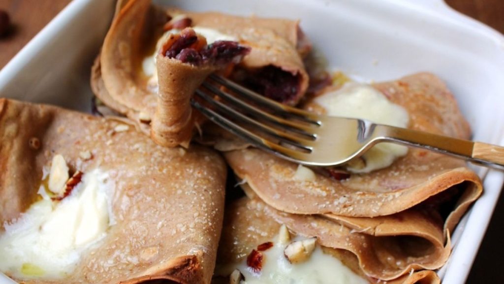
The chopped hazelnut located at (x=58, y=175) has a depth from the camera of 27.4 cm.
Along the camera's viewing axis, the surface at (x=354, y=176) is 28.0 cm out.
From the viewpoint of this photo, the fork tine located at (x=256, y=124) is 28.5 cm away.
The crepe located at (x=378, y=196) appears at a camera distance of 26.7 cm.
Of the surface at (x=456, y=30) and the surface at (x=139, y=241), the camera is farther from the surface at (x=456, y=30).
